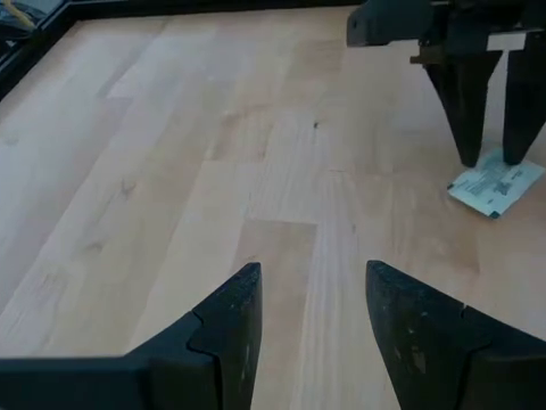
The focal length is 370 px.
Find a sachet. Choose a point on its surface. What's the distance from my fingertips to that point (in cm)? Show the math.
Where the fingertips would meet: at (311, 273), depth ~ 11.0 cm
Sachet: at (496, 183), depth ~ 22.9 cm
Forward = object depth - fingertip depth = 22.9 - 11.0 = 11.9 cm
Right of the fingertips ~ 12.7 cm
Down from the fingertips ~ -3.5 cm
Total distance = sqrt(forward**2 + right**2 + down**2) = sqrt(11.9**2 + 12.7**2 + (-3.5)**2) = 17.8 cm
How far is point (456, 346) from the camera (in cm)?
6.1
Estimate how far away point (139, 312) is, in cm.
21.8
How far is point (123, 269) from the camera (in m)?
0.238
